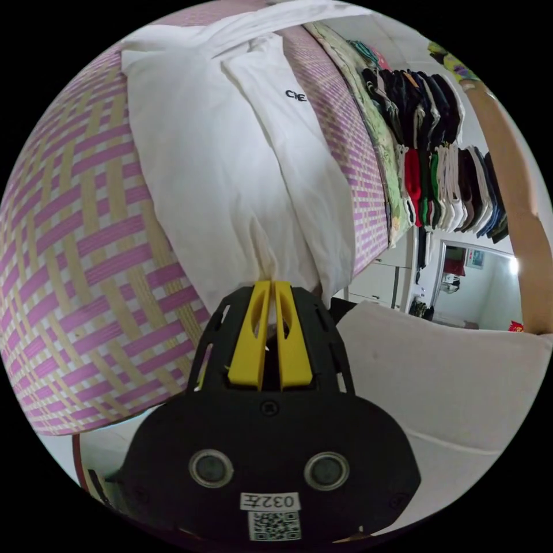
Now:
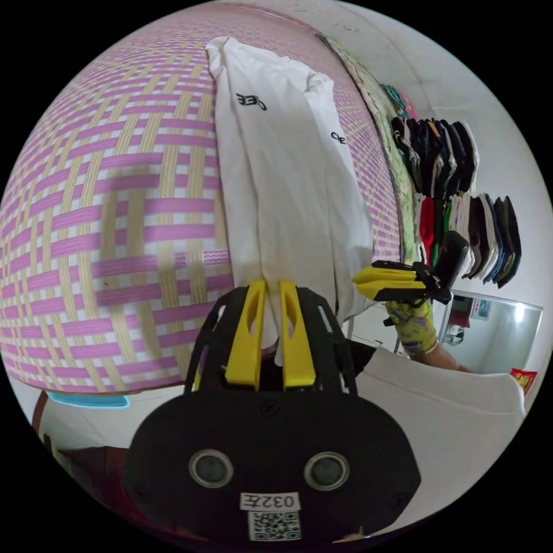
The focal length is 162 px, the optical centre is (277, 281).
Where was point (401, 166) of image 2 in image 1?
[377, 117]
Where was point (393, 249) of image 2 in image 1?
[378, 207]
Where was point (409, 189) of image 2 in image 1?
[389, 141]
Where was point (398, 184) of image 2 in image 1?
[377, 137]
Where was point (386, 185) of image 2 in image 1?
[362, 138]
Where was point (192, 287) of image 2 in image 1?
[149, 315]
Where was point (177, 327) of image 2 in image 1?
[150, 354]
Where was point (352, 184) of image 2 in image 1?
[319, 144]
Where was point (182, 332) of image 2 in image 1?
[156, 357]
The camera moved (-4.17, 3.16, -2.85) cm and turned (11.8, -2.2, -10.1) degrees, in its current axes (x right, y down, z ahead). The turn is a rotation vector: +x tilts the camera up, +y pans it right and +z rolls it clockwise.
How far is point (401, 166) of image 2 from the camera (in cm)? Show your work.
Same point in image 1: (377, 117)
Lens distortion: too large to triangulate
Depth by eye ≈ 52.0 cm
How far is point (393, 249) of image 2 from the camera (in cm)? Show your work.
Same point in image 1: (378, 207)
Lens distortion: too large to triangulate
Depth by eye ≈ 50.2 cm
